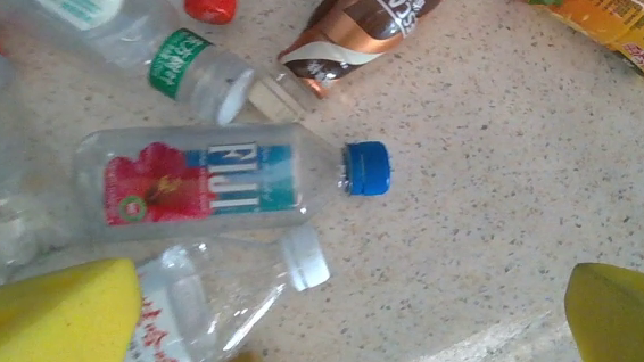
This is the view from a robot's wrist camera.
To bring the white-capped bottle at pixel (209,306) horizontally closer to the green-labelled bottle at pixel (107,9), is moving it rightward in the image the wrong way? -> yes
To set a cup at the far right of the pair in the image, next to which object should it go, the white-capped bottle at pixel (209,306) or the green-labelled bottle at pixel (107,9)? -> the white-capped bottle
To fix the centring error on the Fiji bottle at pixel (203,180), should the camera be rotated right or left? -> left
